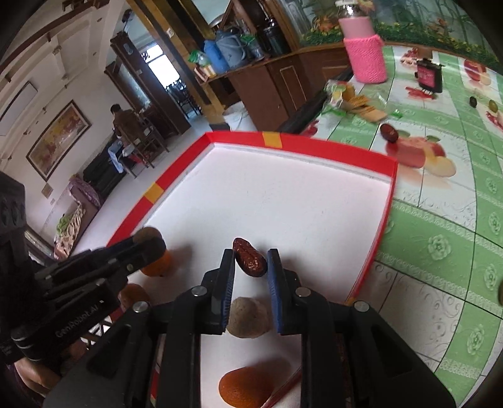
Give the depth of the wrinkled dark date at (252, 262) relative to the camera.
12.1 cm
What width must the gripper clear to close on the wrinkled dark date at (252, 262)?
1.6 cm
